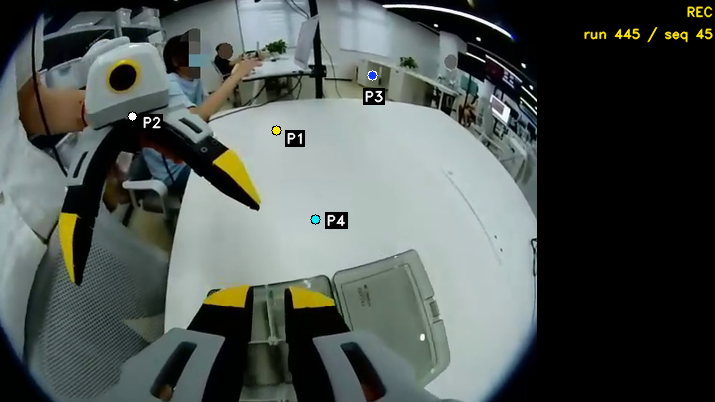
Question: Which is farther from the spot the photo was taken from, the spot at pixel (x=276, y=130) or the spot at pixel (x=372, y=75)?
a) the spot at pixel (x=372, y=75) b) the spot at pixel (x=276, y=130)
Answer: a) the spot at pixel (x=372, y=75)

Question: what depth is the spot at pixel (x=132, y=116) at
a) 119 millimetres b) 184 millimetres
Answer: a) 119 millimetres

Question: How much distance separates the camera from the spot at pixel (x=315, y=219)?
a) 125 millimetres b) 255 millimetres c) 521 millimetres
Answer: b) 255 millimetres

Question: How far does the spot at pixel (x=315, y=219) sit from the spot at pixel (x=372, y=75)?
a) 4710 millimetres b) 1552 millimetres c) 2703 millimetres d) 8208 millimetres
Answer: a) 4710 millimetres

